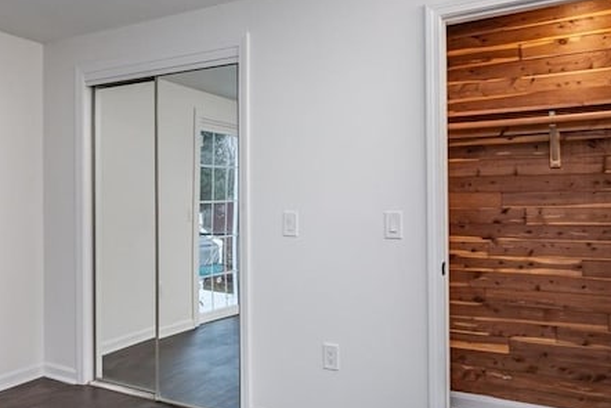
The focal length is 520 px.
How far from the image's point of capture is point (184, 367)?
345cm

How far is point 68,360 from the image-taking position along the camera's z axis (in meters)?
3.58

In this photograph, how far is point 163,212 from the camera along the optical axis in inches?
131

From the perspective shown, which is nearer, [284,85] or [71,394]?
[284,85]

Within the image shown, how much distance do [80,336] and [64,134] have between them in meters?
1.40

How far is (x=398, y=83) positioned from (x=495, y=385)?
187 centimetres

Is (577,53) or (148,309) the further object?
(148,309)

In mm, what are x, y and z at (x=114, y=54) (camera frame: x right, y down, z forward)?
(-1256, -978, 3373)

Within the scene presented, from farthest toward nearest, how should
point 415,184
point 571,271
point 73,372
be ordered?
point 73,372 > point 571,271 > point 415,184

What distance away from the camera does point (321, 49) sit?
2683 millimetres

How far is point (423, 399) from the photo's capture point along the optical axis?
2.46 metres

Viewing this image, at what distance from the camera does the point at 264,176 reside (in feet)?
9.32

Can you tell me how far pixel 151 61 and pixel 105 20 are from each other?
0.38 meters

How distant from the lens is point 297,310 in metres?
2.76

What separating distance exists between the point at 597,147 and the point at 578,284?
0.75 meters

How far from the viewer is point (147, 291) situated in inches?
139

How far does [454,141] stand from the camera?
3151 millimetres

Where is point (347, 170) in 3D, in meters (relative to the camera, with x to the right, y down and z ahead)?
(0.21, -0.17, 2.62)

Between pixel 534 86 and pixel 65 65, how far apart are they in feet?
9.94

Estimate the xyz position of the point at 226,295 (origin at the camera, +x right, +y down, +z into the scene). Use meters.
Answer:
(-0.49, 0.55, 3.18)

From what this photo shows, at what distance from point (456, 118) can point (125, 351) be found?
8.82 ft

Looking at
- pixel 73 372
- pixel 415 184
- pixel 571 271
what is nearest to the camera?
pixel 415 184
